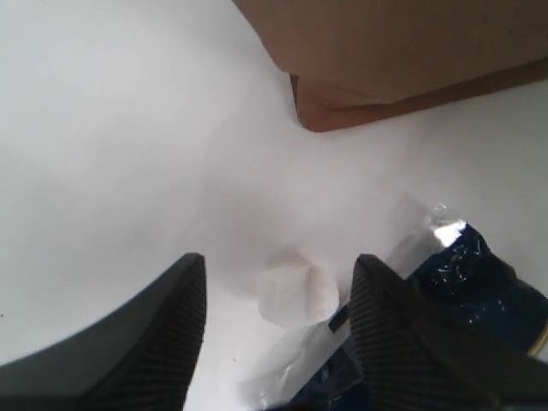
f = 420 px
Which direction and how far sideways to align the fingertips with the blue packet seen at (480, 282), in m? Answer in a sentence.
The horizontal offset in the image from the tool tip to the blue packet seen at (480, 282) is 0.063m to the right.
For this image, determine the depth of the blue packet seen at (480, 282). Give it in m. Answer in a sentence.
The camera is separated from the blue packet seen at (480, 282) by 0.132m.
